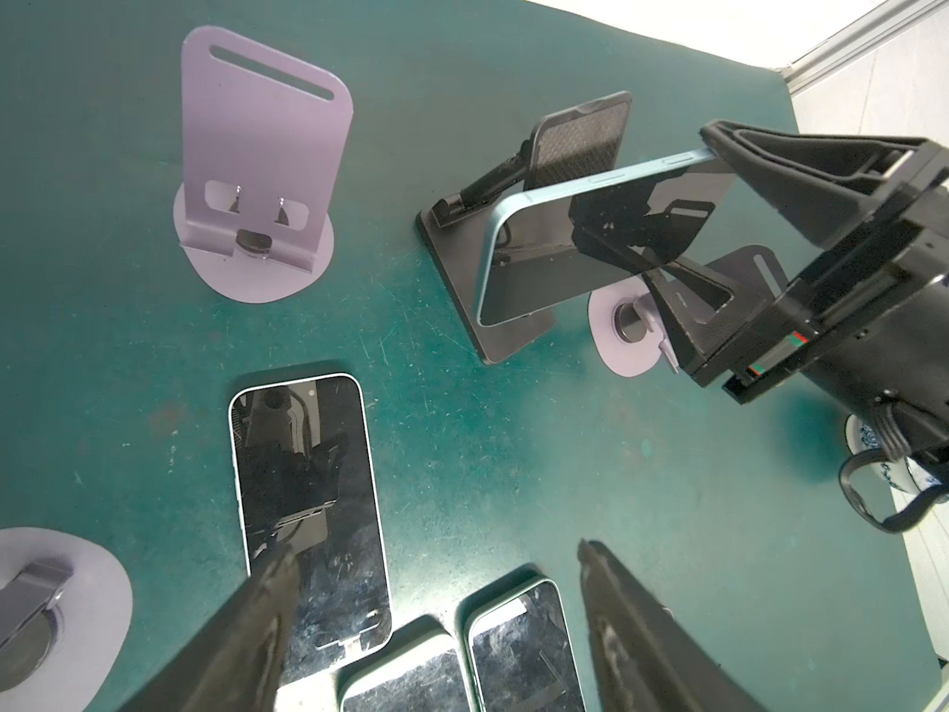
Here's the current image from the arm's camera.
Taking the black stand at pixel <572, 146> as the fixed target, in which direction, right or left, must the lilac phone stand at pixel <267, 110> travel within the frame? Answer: Right.
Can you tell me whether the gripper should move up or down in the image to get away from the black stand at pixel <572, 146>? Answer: Down.
